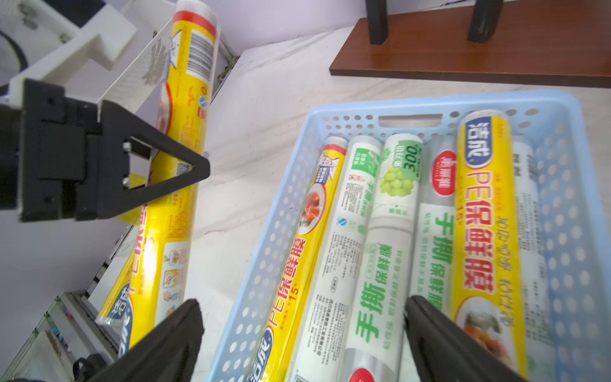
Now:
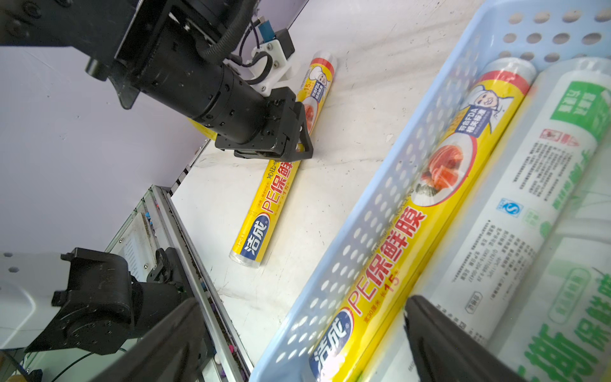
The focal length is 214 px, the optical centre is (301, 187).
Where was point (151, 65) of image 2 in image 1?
moved
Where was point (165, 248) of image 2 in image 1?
[86, 357]
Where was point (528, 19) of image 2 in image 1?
[331, 118]
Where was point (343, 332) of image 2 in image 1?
[267, 346]
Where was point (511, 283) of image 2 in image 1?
[351, 265]
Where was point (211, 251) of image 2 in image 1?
hidden
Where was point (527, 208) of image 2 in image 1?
[349, 220]
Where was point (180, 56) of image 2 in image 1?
moved
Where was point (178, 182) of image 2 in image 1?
[95, 280]
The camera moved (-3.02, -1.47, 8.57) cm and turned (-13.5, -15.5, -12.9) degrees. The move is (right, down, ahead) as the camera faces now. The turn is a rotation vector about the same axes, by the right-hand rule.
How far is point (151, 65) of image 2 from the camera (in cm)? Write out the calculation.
In image 1: it moved, so can't triangulate
Depth by eye ≈ 15.3 cm
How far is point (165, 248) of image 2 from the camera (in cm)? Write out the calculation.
In image 1: (86, 357)
Lens distortion: small, but non-square pixels can throw off triangulation
Depth by eye ≈ 39.1 cm
